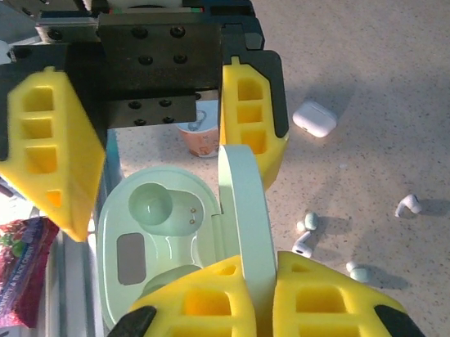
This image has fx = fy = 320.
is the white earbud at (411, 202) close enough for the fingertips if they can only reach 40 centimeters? yes
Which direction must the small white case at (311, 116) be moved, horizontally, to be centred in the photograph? left
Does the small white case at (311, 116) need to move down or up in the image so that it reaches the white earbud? down
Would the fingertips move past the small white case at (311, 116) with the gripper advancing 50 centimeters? yes
